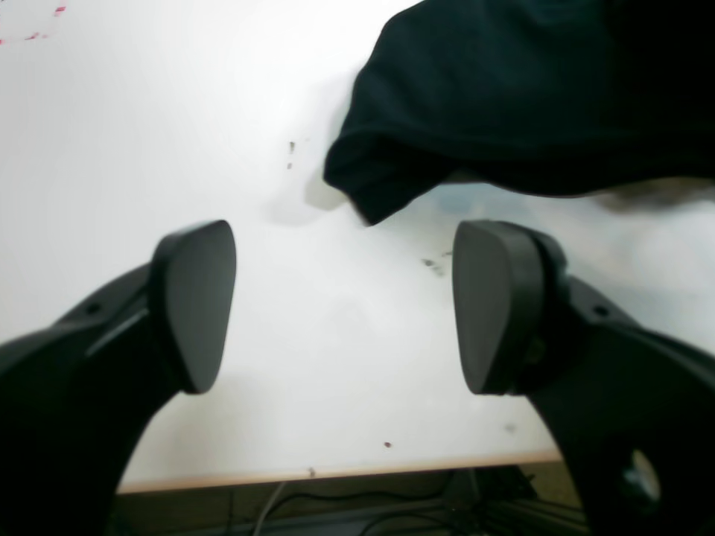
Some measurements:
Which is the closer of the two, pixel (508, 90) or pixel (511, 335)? pixel (511, 335)
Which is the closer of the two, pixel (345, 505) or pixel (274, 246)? pixel (274, 246)
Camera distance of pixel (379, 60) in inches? 8.8
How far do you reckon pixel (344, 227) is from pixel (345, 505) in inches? 30.0
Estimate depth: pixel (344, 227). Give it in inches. 9.2
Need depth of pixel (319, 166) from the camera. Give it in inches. 10.1
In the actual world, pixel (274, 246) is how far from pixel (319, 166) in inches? 2.4
